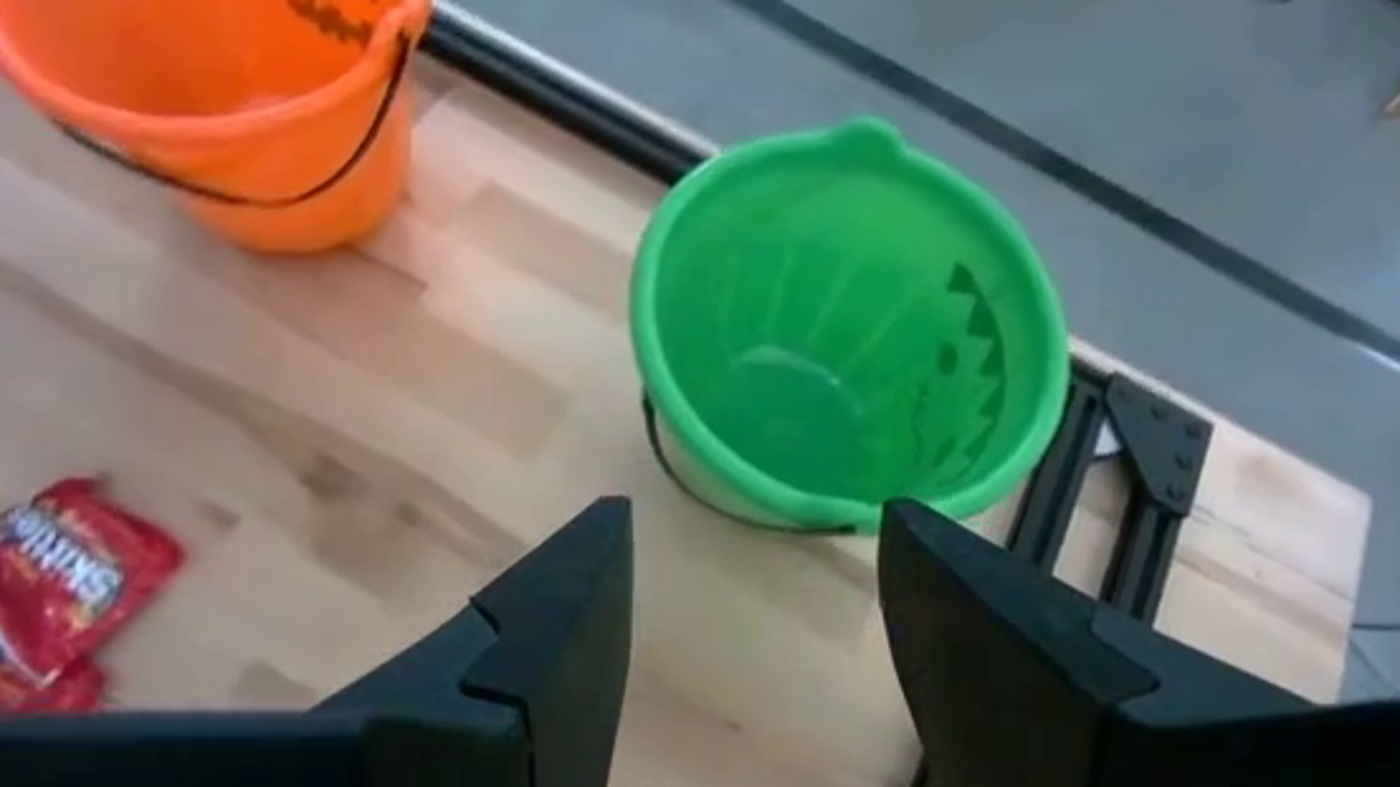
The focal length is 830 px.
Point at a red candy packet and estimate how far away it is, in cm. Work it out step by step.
Position in the image: (64, 563)
Opposite edges: (28, 505), (115, 632)
Apparent size = sqrt((115 - 28)**2 + (632 - 505)**2) = 154 px
Actual size ~ 6.6 cm
Depth = focal length * actual size / apparent size = 830 * 6.6 / 154 = 35.6 cm
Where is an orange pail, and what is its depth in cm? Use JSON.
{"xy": [211, 64], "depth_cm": 42.2}
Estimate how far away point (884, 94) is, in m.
1.697
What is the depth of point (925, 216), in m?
0.354
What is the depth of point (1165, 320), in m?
1.581
